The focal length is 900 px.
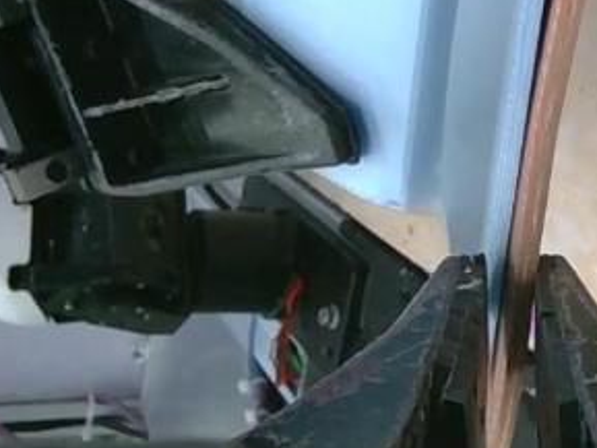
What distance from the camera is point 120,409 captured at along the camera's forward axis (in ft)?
2.948

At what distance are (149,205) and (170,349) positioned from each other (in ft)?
1.110

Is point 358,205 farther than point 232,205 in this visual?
No

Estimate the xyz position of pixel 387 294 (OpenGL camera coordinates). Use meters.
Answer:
(0.048, -0.036, -0.474)

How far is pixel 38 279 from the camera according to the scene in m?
0.493

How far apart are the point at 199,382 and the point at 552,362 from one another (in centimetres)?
66.7

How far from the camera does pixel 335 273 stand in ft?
1.706

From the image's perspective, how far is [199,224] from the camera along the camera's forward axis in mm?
552

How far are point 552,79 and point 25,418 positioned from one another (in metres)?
0.819

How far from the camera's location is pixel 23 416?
882 millimetres

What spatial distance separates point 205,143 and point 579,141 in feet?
0.587

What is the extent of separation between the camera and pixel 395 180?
17.8 centimetres

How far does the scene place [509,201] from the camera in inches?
5.42

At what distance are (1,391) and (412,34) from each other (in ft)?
2.579

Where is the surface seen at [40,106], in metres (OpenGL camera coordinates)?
(-0.062, 0.030, -0.243)

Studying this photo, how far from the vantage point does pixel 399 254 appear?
473mm

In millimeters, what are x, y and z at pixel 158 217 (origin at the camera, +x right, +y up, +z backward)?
(-71, 5, -516)

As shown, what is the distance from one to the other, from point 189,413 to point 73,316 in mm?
269

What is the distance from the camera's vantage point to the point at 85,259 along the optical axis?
0.496 m
